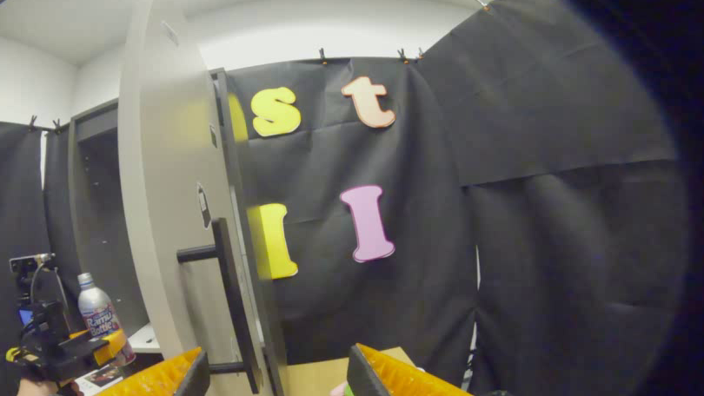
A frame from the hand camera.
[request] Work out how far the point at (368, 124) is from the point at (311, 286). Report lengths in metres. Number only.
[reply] 0.729
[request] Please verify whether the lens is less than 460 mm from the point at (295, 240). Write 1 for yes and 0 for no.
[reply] 0
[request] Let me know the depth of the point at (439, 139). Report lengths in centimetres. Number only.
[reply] 111.2
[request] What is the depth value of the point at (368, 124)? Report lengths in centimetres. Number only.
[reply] 109.0
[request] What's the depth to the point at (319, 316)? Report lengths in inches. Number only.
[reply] 33.0
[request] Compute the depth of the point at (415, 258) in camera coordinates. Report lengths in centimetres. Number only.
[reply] 96.7
